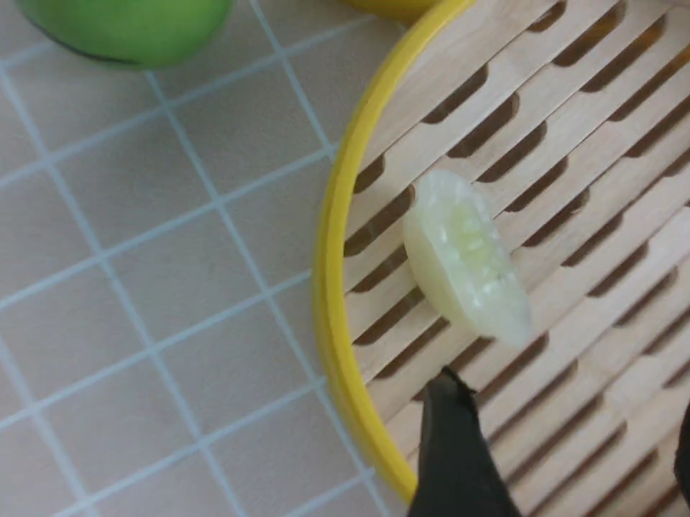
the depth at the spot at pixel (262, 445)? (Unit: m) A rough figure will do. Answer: ~0.24 meters.
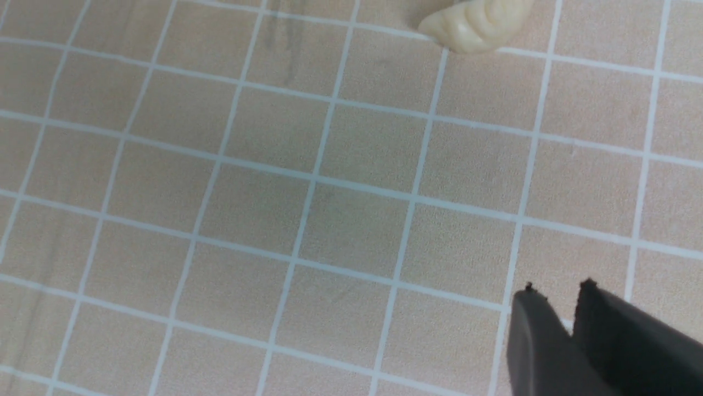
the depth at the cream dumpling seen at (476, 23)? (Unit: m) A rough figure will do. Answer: ~0.23 meters.
